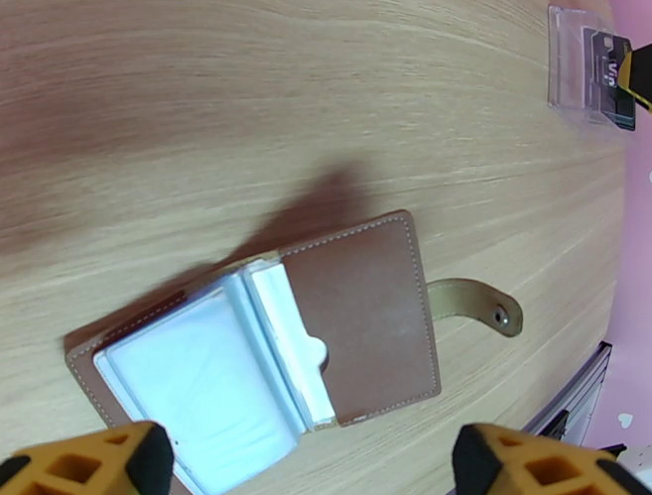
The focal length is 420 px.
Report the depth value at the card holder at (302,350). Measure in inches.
About 7.2 inches from the camera.
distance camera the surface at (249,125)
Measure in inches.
Its depth is about 6.4 inches.
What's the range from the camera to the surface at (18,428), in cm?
Estimated at 12.4 centimetres.
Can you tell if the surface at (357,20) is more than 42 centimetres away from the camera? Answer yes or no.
no
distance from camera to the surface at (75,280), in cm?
The depth is 13.4 centimetres.
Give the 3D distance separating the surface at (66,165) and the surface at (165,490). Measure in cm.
Estimated: 11.2 centimetres.
